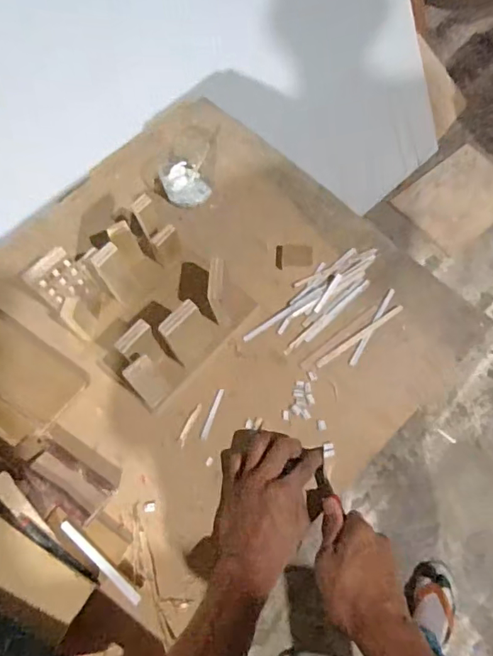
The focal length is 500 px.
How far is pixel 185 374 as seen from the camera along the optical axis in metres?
0.565

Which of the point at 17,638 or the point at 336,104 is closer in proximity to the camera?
the point at 17,638

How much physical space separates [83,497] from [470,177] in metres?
1.427

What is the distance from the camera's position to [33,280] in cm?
49.6

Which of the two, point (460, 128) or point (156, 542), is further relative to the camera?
point (460, 128)

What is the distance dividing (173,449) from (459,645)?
91.7 cm

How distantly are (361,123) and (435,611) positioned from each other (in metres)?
1.188

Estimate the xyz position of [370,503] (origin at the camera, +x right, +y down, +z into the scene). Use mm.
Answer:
(298, 422, 1209)

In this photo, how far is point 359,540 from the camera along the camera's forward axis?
459 mm

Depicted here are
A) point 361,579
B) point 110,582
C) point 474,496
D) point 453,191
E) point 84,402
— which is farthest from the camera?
point 453,191

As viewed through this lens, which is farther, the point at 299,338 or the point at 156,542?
the point at 299,338

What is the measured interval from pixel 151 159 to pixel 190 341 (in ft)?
0.913

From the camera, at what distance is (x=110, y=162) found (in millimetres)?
675

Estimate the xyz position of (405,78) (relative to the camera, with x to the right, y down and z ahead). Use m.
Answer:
(0.445, -0.697, 1.381)

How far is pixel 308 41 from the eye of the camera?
3.784 ft

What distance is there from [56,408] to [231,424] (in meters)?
0.194

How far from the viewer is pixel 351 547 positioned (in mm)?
453

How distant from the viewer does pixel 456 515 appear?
1.172m

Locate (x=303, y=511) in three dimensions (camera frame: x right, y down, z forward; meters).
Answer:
(0.056, 0.181, 0.495)

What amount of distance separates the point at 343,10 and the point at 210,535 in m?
1.216

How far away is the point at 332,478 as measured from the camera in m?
0.526

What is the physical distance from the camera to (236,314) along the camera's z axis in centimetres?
57.5

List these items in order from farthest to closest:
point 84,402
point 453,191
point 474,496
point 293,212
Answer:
point 453,191
point 474,496
point 293,212
point 84,402
